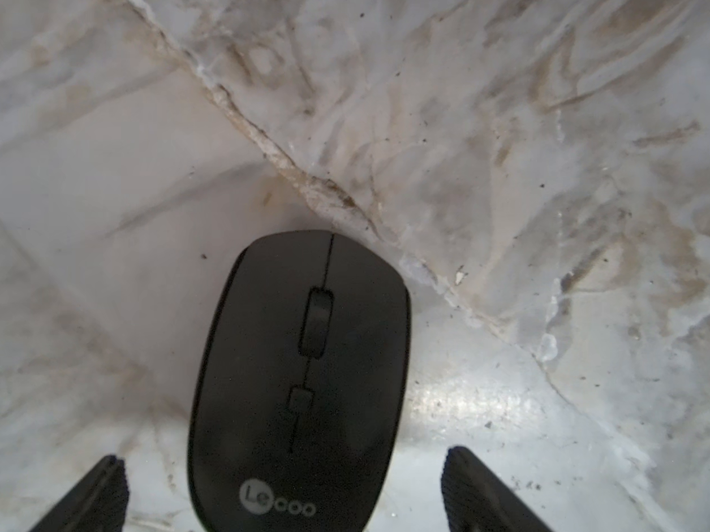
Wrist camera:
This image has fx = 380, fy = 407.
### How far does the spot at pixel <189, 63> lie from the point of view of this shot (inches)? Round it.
about 4 in

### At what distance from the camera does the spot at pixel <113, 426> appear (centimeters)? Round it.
about 12 cm

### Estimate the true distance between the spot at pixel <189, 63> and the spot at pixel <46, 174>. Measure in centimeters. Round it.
about 6 cm

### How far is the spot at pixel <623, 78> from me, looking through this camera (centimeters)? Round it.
about 13 cm

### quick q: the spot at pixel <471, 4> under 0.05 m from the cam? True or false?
false

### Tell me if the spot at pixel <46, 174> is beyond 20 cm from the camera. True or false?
false

